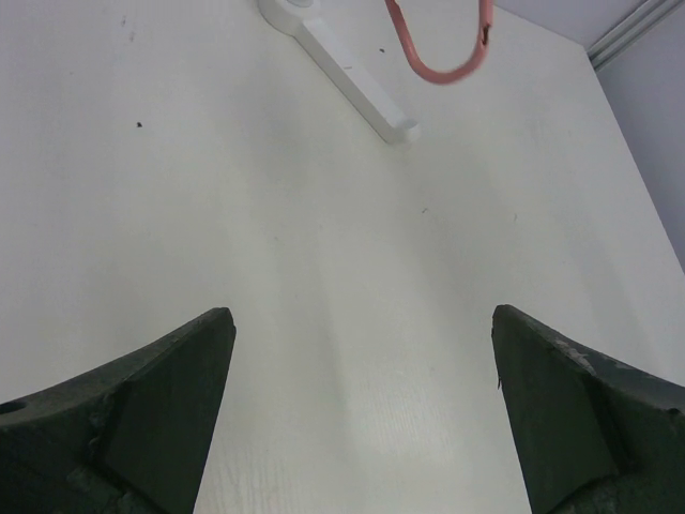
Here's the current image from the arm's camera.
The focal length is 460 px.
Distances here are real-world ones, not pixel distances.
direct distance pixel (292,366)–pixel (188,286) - 4 inches
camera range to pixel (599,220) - 25 inches
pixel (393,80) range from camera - 21 inches
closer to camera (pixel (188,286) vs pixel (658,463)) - Pixel (658,463)
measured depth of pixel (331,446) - 13 inches
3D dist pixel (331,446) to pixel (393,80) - 15 inches
